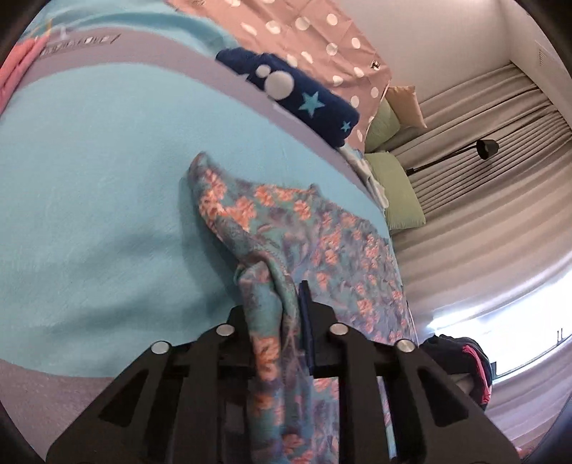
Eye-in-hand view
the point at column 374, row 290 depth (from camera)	27.3 cm
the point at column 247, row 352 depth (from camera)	6.9 cm
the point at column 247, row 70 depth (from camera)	36.7 cm
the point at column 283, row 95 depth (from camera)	40.2 cm
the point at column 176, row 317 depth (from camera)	9.1 cm
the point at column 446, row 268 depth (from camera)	111.9 cm
